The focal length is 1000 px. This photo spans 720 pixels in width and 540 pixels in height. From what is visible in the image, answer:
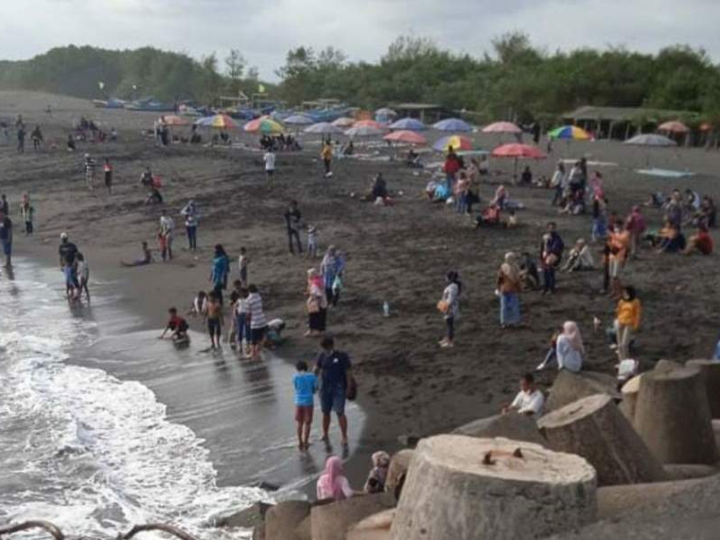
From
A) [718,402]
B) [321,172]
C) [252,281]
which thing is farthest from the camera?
[321,172]

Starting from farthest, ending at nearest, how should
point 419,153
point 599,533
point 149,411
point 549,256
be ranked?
point 419,153
point 549,256
point 149,411
point 599,533

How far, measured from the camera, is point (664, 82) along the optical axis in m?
55.3

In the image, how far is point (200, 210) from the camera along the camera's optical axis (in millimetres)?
28641

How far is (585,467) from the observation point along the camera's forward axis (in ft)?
16.6

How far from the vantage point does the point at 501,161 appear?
39176 millimetres

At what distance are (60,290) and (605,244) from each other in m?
11.4

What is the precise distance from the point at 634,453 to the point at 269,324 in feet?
32.5

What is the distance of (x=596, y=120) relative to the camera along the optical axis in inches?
1962

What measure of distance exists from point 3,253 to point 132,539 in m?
18.1

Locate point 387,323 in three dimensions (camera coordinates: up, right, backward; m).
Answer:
(-0.89, 0.45, -16.67)

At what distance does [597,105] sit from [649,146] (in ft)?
47.1

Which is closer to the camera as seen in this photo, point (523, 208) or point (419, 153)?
point (523, 208)

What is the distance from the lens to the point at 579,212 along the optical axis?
83.6 ft

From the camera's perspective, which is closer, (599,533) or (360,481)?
(599,533)

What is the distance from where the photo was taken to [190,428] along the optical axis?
1290cm

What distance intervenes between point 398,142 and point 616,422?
1397 inches

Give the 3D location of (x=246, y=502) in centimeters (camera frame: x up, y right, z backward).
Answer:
(-245, -119, -1048)

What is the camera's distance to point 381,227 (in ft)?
80.6

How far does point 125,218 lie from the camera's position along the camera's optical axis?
28.7 m

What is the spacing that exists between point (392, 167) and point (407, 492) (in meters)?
31.8

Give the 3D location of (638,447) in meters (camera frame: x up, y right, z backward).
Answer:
(-1.22, 1.90, -7.02)

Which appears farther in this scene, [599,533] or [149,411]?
[149,411]
